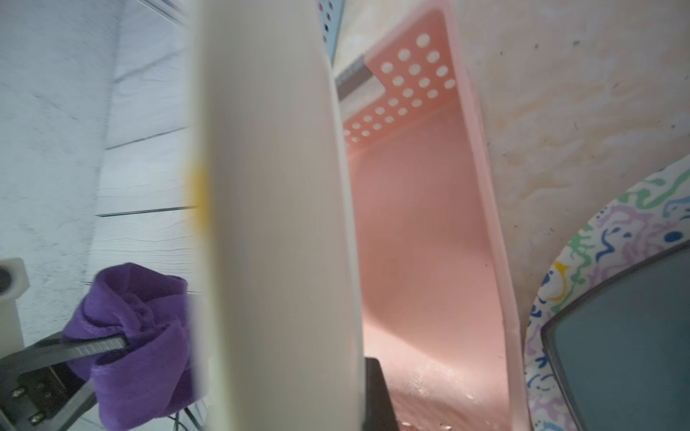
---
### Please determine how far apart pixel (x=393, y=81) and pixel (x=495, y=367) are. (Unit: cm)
Somewhere around 18.9 centimetres.

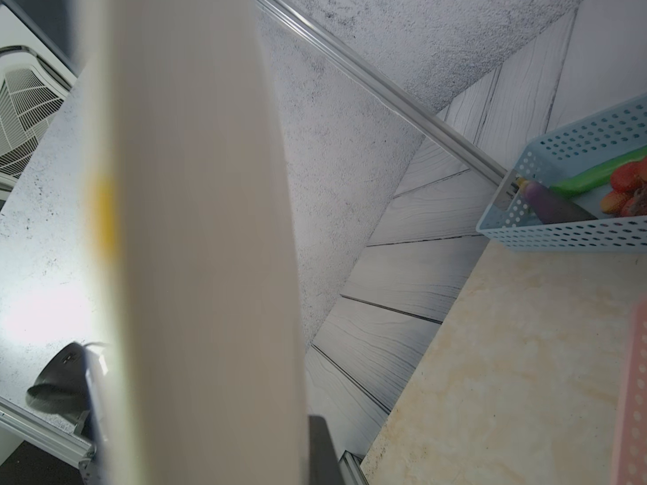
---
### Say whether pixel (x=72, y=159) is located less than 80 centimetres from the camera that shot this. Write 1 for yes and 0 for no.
1

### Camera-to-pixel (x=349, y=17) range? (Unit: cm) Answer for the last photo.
The depth is 59.2 centimetres.

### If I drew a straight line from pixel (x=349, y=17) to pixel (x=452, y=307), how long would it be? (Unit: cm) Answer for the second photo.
Around 60.2 centimetres.

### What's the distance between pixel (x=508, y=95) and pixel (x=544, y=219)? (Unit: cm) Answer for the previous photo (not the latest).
Around 7.5 centimetres.

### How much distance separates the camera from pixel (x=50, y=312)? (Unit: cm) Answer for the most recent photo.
I'd estimate 50.9 centimetres.

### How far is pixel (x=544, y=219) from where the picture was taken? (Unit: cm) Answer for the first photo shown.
14.1 centimetres from the camera.

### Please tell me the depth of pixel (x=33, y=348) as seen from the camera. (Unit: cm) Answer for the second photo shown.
It's about 50.2 centimetres away.

